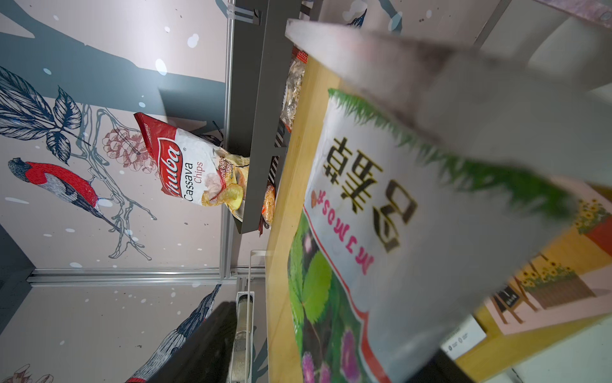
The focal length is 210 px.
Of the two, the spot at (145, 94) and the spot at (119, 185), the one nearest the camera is the spot at (145, 94).
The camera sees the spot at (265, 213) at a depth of 408 millimetres.
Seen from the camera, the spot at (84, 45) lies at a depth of 351 millimetres.
